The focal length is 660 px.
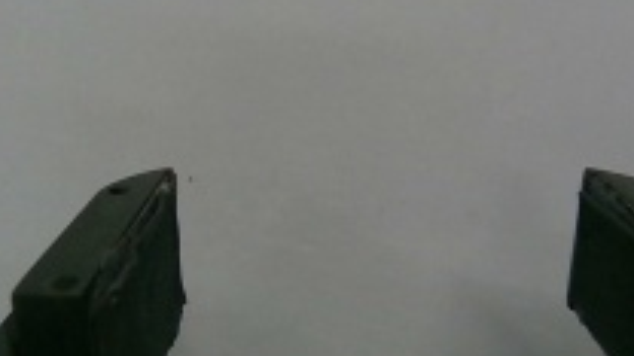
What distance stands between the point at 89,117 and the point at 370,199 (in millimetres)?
63

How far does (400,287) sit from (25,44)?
4.02 inches

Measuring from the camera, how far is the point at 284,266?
0.416 feet

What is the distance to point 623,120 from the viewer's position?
0.146 meters

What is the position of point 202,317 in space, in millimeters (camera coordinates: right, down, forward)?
(-21, 26, 122)

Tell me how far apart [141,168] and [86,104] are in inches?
0.85

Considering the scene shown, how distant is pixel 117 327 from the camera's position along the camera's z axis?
0.071 metres

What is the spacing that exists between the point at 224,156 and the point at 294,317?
38mm

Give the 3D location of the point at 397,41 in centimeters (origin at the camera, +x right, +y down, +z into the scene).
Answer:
(1.9, -3.2, 15.6)

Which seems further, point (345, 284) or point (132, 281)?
point (345, 284)

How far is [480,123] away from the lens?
0.145 metres

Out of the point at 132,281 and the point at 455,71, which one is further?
the point at 455,71

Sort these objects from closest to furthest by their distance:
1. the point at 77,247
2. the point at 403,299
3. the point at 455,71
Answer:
the point at 77,247
the point at 403,299
the point at 455,71

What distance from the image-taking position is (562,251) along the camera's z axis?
0.130 metres

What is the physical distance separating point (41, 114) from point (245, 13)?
0.052m

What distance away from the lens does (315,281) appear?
0.412ft

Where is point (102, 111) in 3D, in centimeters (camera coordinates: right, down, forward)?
(-4.7, -1.5, 14.4)

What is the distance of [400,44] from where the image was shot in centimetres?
15.5

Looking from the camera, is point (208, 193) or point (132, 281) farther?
point (208, 193)

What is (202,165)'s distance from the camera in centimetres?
13.8

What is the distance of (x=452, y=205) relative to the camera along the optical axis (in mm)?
134

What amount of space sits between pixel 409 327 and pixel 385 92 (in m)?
0.054

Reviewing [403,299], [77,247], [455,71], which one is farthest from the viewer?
[455,71]
